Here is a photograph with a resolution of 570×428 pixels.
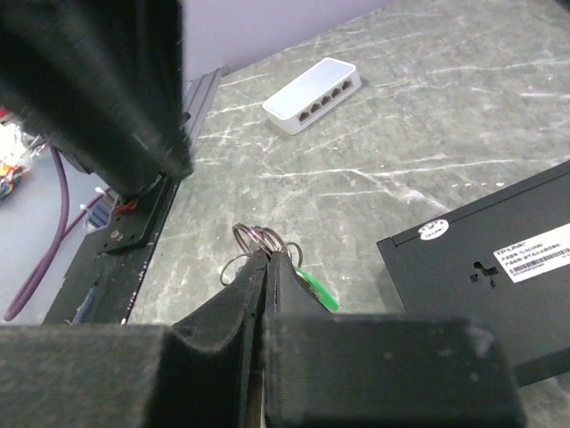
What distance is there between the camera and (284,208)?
0.355 meters

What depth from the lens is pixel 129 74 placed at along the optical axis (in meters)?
0.141

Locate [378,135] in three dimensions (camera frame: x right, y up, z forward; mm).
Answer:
(88, 75, 365)

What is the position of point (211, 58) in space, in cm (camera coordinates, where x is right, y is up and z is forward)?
(-12.7, 26.8, 66.4)

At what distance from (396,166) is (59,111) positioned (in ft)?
0.833

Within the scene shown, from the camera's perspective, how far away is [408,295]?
0.709 feet

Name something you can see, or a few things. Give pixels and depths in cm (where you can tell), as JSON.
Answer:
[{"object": "green key", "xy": [318, 291]}, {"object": "black box", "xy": [526, 267], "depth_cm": 19.7}]

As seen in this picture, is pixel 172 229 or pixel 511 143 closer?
pixel 511 143

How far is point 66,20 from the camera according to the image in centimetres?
12.2

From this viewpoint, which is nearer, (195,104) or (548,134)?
(548,134)

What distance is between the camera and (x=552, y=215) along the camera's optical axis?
20.9cm

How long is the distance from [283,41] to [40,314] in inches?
20.30

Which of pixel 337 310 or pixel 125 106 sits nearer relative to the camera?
pixel 125 106

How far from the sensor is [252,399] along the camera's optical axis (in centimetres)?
6.5

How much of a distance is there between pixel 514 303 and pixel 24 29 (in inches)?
9.55

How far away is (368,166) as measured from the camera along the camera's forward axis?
34.2cm

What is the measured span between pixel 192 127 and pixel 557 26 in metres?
0.446

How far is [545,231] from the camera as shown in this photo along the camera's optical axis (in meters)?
0.205
